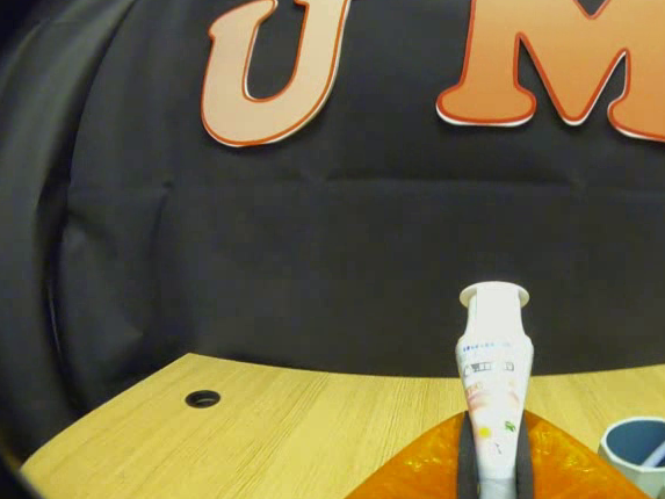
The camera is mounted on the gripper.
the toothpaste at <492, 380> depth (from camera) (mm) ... 117
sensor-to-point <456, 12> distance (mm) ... 397
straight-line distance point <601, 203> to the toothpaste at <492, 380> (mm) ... 415
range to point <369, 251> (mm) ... 515
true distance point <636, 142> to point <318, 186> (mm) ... 447
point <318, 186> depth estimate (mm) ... 522
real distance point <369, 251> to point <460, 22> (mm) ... 382
